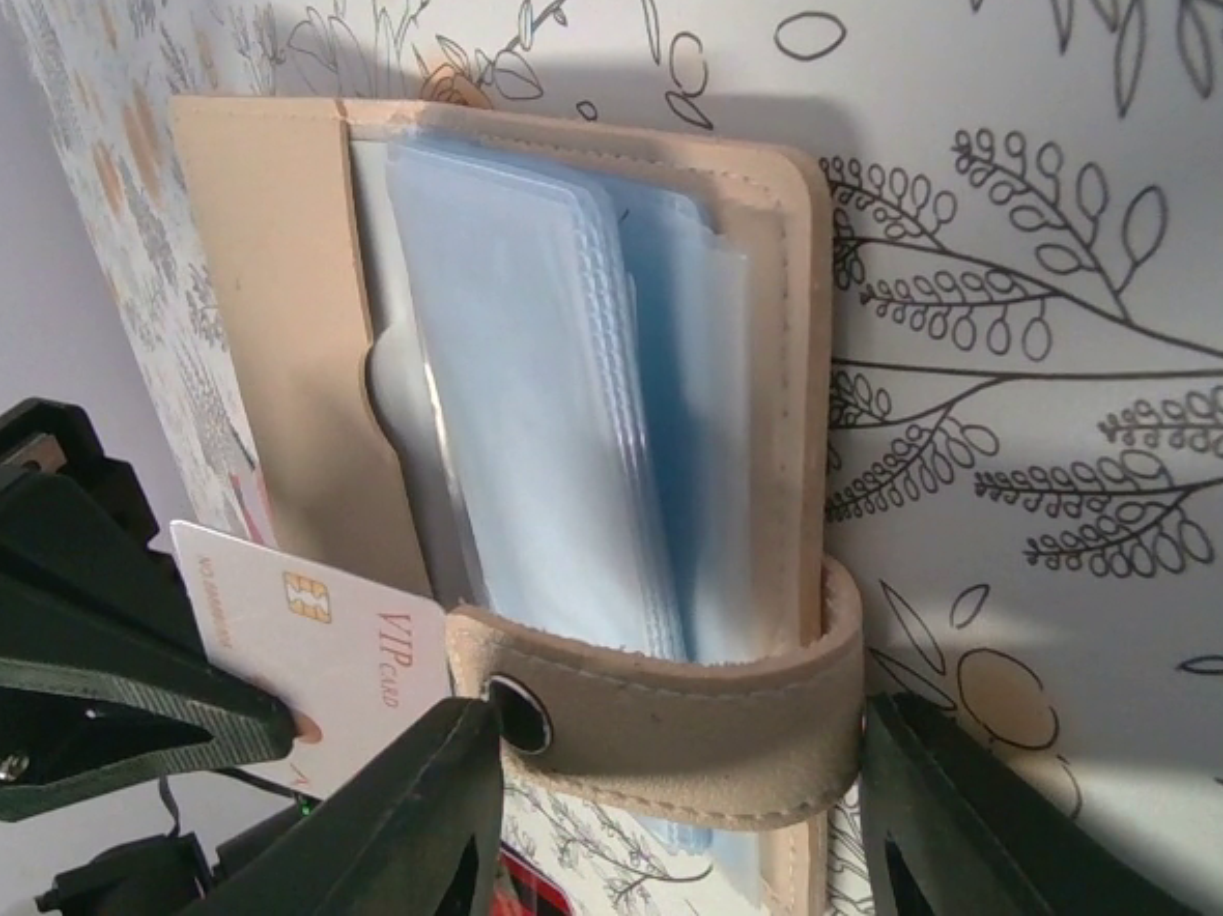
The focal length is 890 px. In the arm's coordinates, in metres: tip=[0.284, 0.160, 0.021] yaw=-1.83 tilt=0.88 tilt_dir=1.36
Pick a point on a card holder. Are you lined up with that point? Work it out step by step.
Card holder: pixel (712, 745)
Spot straight below the gripper: (693, 743)
Gap right in the image: about 0.007 m
Gap up in the image: about 0.009 m
Image right, in the arm's axes = (cos(yaw), sin(yaw)) = (cos(-1.83), sin(-1.83)) = (-0.256, -0.967)
Image up, in the arm's axes = (-sin(yaw), cos(yaw)) = (0.967, -0.256)
Move = gap right * image right + gap up * image up = 0.007 * (-0.256, -0.967) + 0.009 * (0.967, -0.256) = (0.007, -0.009) m
New position = tip + move = (0.284, 0.160) + (0.007, -0.009) = (0.291, 0.151) m
Length of the move = sqrt(0.007^2 + (-0.009)^2) = 0.011 m
Lined up (within 0.02 m)? 0.011 < 0.02, so yes
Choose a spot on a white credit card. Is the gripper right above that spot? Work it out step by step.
White credit card: pixel (320, 635)
Spot straight below the gripper: (693, 743)
Gap right in the image: about -0.091 m
Gap up in the image: about -0.035 m (as if seen from straight overhead; perspective puts the point's pixel above the landing spot)
Image right, in the arm's axes = (cos(yaw), sin(yaw)) = (cos(-1.83), sin(-1.83)) = (-0.256, -0.967)
Image up, in the arm's axes = (-sin(yaw), cos(yaw)) = (0.967, -0.256)
Move = gap right * image right + gap up * image up = -0.091 * (-0.256, -0.967) + (-0.035) * (0.967, -0.256) = (-0.011, 0.097) m
New position = tip + move = (0.284, 0.160) + (-0.011, 0.097) = (0.273, 0.257) m
Length of the move = sqrt((-0.011)^2 + 0.097^2) = 0.098 m
Lined up (within 0.02 m)? 0.098 >= 0.02, so no
